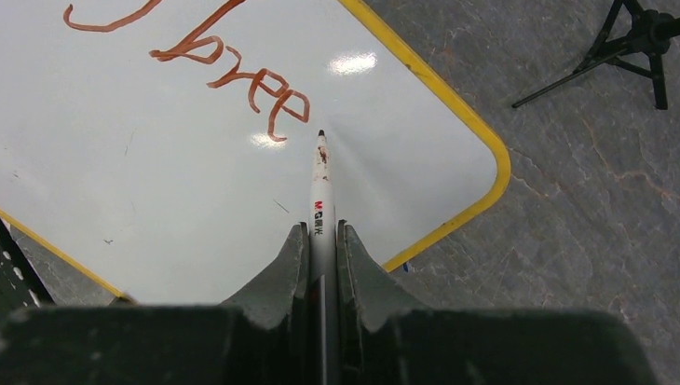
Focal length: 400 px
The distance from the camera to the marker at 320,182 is 14.7cm.
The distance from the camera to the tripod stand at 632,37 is 36.4cm.
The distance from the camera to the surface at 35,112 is 22.6cm.
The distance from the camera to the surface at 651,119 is 44.5cm.
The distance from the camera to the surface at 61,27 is 19.3cm.
